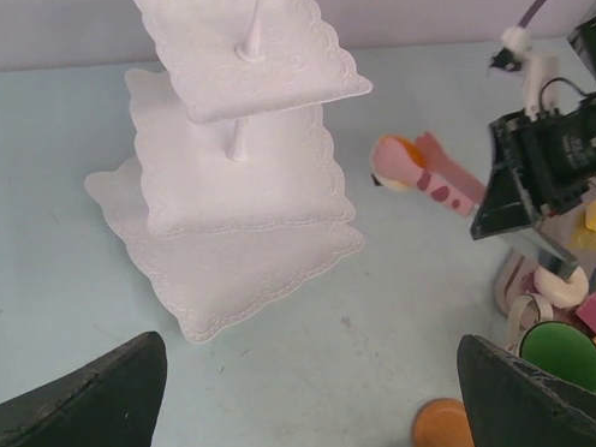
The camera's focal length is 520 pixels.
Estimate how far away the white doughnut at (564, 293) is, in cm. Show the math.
True size ≈ 6.7 cm
Edges: (535, 287), (588, 287)
Apparent size = 588 - 535 = 53 px
Depth = focal length × true size / apparent size = 520 × 6.7 / 53 = 65.7 cm
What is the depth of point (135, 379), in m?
0.123
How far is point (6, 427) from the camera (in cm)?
8.0
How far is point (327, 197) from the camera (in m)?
0.504
